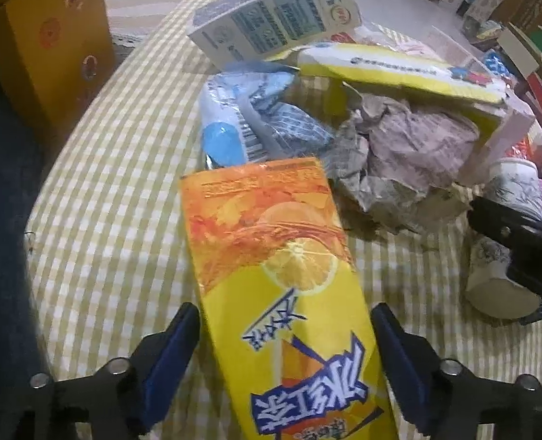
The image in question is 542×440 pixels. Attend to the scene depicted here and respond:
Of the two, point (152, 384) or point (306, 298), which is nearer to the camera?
point (152, 384)

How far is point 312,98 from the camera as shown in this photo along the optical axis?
0.16 metres

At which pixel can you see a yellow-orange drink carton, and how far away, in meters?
[285,324], 0.092 meters

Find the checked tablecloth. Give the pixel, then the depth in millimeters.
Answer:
(117, 209), 147 millimeters

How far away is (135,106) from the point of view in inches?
7.15

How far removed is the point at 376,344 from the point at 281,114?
111 mm

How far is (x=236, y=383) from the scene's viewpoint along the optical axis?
8.2cm

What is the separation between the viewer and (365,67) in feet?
0.43

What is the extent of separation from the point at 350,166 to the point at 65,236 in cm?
15.0

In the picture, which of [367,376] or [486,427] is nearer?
[367,376]

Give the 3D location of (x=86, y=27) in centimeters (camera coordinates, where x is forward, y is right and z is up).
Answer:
(17.2, -15.7, 16.4)

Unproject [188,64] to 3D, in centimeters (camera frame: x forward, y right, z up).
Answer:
(20.9, -6.7, 12.6)

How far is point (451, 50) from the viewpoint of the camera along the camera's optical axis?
19.1cm

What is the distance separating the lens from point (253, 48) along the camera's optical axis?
185mm

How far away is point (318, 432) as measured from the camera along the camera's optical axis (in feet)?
0.26

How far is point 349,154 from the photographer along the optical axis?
11.7cm

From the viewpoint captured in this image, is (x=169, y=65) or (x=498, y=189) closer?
(x=498, y=189)

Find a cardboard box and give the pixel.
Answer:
(36, 31)

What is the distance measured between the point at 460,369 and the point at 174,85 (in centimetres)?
23.2

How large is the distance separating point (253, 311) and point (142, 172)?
0.11m
